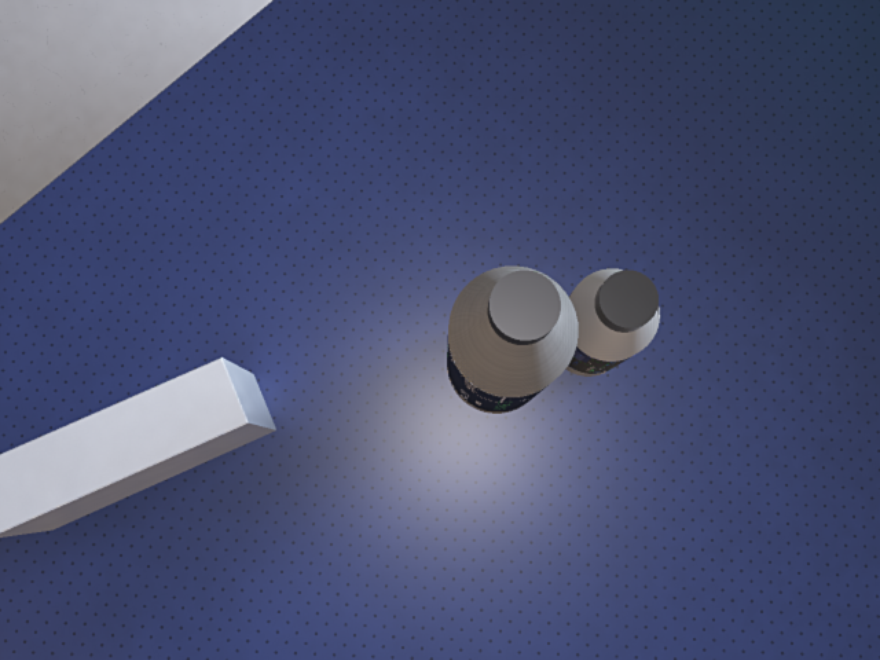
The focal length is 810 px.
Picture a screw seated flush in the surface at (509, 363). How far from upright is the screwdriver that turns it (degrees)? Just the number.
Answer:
64
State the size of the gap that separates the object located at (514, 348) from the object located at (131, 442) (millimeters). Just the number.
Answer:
114
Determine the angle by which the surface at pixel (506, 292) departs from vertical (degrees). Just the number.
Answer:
90
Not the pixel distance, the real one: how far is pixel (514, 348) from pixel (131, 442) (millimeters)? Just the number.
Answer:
221
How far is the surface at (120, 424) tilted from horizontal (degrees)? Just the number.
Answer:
0
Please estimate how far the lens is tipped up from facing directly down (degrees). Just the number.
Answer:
10
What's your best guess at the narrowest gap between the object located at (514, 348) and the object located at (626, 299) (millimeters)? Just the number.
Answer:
5
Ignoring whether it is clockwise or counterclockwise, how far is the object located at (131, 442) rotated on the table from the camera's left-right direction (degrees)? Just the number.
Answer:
24
